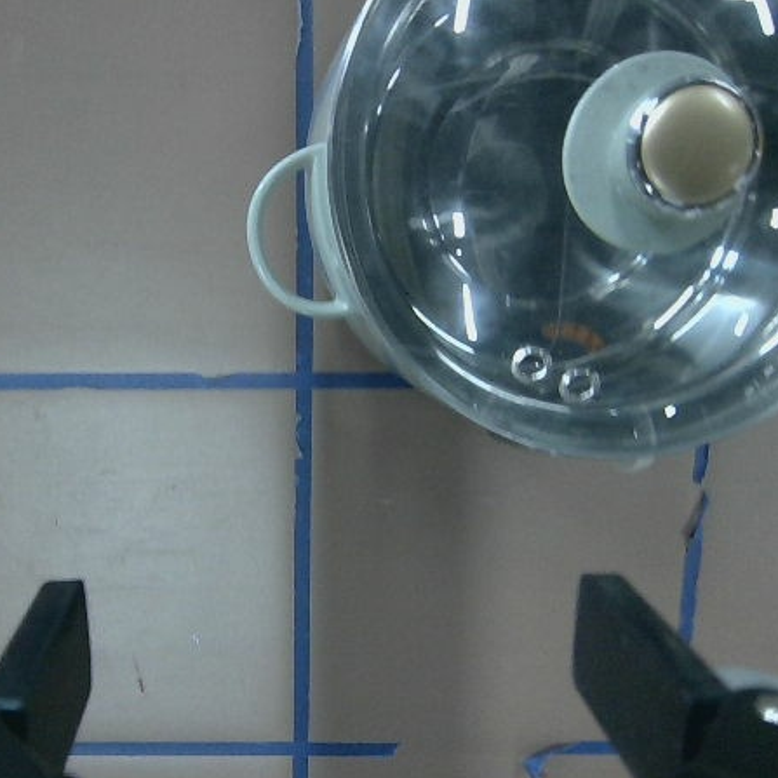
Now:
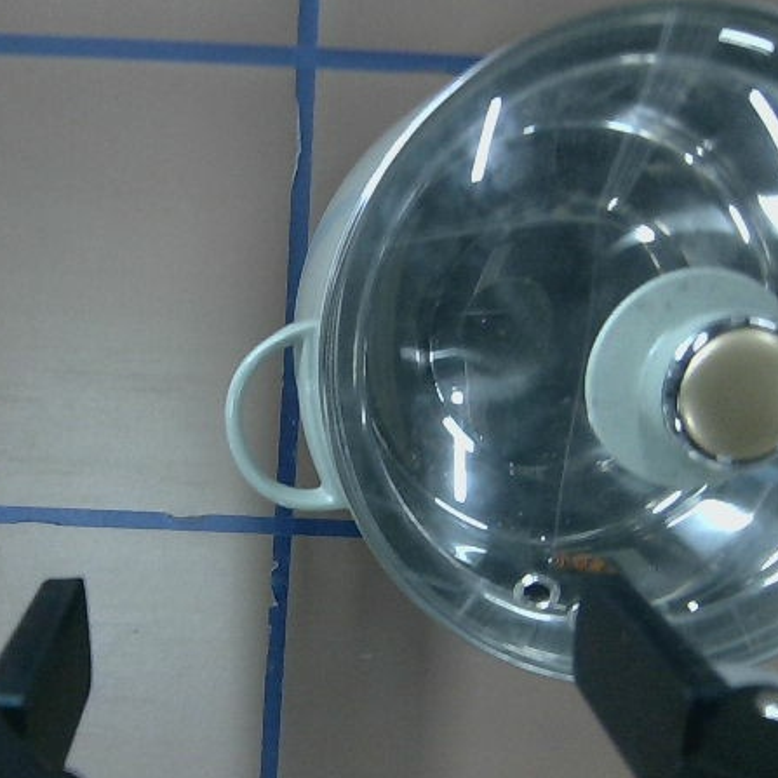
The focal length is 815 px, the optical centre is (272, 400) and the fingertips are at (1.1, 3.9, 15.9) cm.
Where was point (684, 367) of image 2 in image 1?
[642, 130]
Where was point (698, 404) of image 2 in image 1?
[658, 158]
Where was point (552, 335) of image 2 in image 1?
[541, 176]
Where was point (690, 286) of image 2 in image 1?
[648, 67]
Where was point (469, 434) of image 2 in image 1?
[470, 275]
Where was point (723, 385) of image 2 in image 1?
[676, 137]
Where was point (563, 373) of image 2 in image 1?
[553, 209]
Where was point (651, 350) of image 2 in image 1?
[615, 124]
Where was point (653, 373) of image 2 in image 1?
[618, 143]
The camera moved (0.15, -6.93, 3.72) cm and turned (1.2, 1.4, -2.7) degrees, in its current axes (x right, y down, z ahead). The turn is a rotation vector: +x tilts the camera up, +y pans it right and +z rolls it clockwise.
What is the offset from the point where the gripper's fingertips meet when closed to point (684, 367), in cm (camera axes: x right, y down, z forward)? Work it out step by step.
Match in image 1: (642, 130)
Lens distortion: small
Corrected for the turn = (642, 130) rotated by (-1.2, -1.4, 2.7) degrees = (628, 169)
Disparity in y = 169 - 367 = -198 px
Pixels from centre = 169 - 400 = -231 px
Depth = (focal length · move down - pixels from centre · move ahead) / disparity = (815 · (-6.93) - (-231) · 3.72) / (-198) = (-5647.95 - (-859.32)) / (-198) = -4788.63 / (-198) = 24.2 cm
Right of the camera = (x - centre x) · depth / focal length = (684 - 272) · 24.2 / 815 = 12.2 cm
Down from the camera = (y - centre y) · depth / focal length = (367 - 400) · 24.2 / 815 = -1.0 cm
Offset = (right, down, depth) - fingertips = (12.2, -1.0, 24.2) - (1.1, 3.9, 15.9) = (11.1, -4.9, 8.3) cm
Between the fingers? no
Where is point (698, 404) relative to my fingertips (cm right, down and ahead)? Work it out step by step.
Match in image 1: (658, 158)
Lens distortion: small
Corrected for the turn = (658, 158) rotated by (-1.2, -1.4, 2.7) degrees = (642, 197)
Disparity in y = 197 - 404 = -207 px
Pixels from centre = 197 - 400 = -203 px
Depth = (focal length · move down - pixels from centre · move ahead) / disparity = (815 · (-6.93) - (-203) · 3.72) / (-207) = (-5647.95 - (-755.16)) / (-207) = -4892.79 / (-207) = 23.6 cm
Right of the camera = (x - centre x) · depth / focal length = (698 - 272) · 23.6 / 815 = 12.3 cm
Down from the camera = (y - centre y) · depth / focal length = (404 - 400) · 23.6 / 815 = 0.1 cm
Offset = (right, down, depth) - fingertips = (12.3, 0.1, 23.6) - (1.1, 3.9, 15.9) = (11.2, -3.8, 7.7) cm
Between the fingers? no
